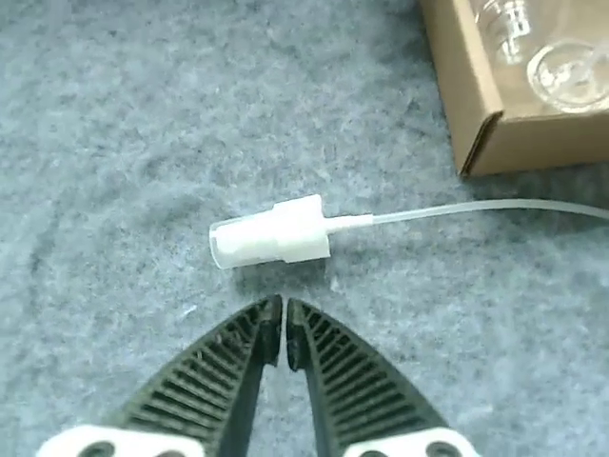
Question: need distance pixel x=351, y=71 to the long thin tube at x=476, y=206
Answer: 83 millimetres

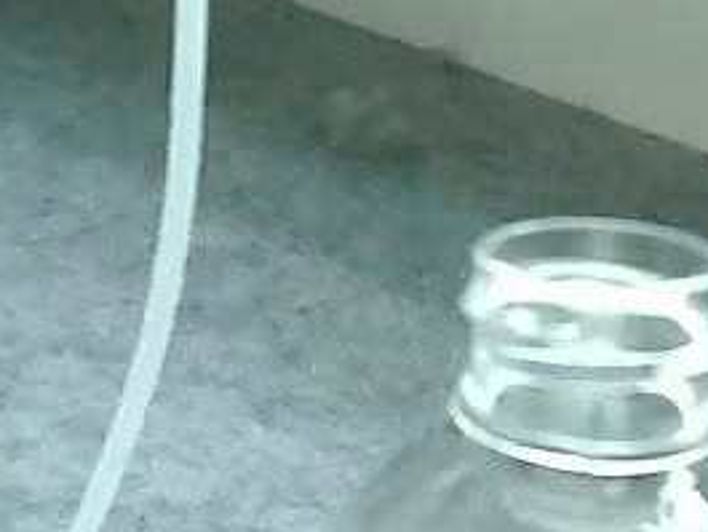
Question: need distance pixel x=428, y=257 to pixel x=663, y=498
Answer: 297 millimetres

